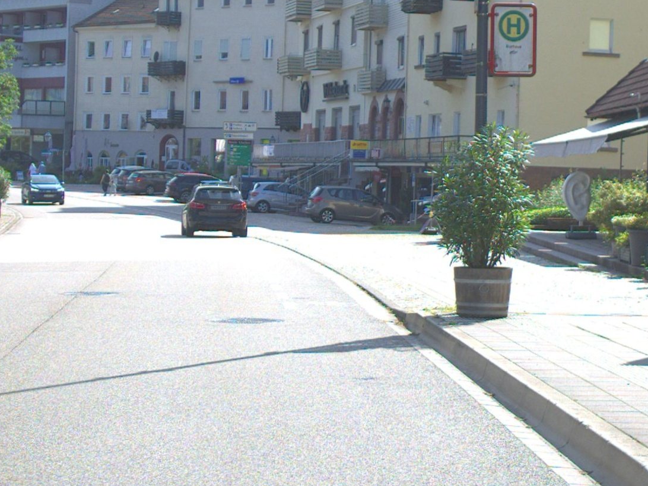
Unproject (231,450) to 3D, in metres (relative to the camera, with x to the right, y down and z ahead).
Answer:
(-0.53, 1.17, 11.61)

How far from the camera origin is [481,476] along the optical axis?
10750 mm

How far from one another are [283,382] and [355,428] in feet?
8.94

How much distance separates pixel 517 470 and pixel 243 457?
1.57 m

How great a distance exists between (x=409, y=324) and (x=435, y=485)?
11576mm

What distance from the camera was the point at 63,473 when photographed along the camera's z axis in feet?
35.4

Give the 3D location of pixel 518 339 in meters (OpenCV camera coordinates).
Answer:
(1.70, 0.84, 17.80)

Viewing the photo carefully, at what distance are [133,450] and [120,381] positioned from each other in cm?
385

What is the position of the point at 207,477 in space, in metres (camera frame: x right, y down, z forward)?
(-0.61, 1.22, 10.63)

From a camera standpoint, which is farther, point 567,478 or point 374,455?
point 374,455

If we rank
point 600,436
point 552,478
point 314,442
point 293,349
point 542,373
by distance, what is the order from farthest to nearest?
point 293,349
point 542,373
point 314,442
point 600,436
point 552,478

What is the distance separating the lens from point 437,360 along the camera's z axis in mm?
17481

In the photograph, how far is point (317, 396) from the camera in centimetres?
1446

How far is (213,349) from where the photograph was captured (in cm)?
1862

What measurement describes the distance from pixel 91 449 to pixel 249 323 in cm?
1017

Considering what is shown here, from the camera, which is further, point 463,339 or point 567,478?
point 463,339

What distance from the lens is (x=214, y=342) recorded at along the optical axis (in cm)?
1922

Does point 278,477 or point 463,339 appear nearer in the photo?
point 278,477

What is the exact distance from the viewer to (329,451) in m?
11.6

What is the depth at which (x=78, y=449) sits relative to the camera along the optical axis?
38.6 ft

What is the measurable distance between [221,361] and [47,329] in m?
4.07

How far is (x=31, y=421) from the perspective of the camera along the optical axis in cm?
1295

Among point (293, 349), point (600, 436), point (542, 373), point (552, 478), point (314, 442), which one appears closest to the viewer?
point (552, 478)
